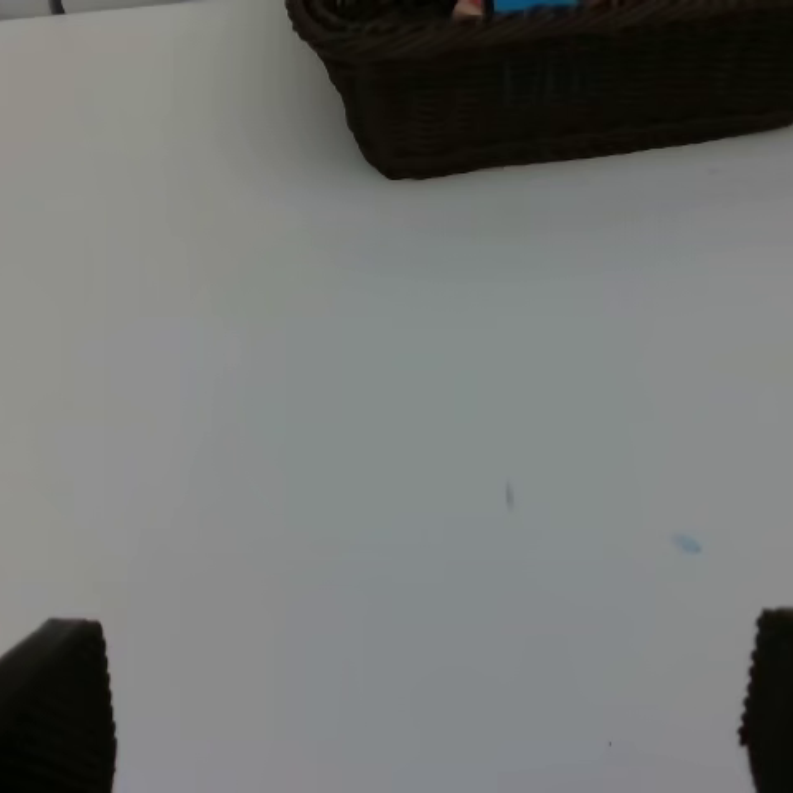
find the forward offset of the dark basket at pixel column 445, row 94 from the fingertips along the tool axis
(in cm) 36.4 centimetres
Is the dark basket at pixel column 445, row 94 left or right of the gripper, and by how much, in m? 0.019 metres to the right
